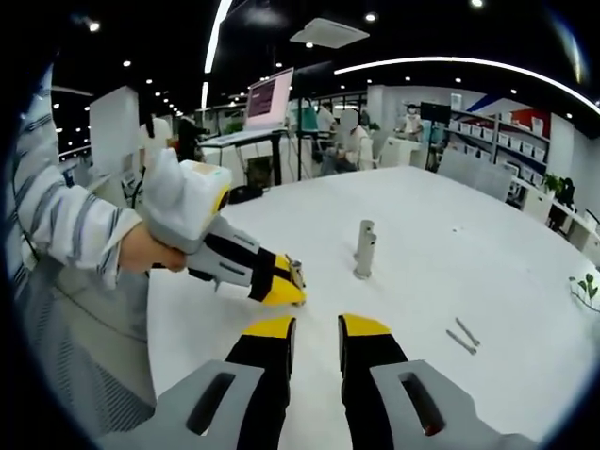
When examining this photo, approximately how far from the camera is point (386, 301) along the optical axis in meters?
0.222

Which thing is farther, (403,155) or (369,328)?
(403,155)

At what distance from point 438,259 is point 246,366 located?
338 mm

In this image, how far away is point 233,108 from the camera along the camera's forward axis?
4.671m

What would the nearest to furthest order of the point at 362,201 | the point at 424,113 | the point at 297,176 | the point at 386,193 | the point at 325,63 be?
1. the point at 362,201
2. the point at 386,193
3. the point at 325,63
4. the point at 297,176
5. the point at 424,113

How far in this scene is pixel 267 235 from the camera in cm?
37.3

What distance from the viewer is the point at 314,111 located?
1.730m

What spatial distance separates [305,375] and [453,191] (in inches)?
32.13

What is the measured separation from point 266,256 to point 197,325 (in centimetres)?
12.4

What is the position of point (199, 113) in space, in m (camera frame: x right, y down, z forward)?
(-2.783, -3.032, 4.352)

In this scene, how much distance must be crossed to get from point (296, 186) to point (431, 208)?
41.4cm

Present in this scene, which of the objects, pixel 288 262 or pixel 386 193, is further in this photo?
pixel 386 193

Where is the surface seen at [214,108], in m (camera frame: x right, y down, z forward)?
(-2.391, -3.188, 4.482)

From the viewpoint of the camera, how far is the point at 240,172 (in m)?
1.104

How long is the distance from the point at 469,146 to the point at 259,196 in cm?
518.8

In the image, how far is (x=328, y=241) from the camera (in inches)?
13.81

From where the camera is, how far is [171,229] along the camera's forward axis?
5.40 inches

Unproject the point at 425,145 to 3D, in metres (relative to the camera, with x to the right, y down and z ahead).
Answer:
(2.372, -1.533, 3.048)

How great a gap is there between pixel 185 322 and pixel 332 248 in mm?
252

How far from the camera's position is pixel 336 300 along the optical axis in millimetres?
233

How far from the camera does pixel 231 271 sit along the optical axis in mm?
178

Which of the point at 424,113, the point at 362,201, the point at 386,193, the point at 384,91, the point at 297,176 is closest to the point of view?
the point at 362,201
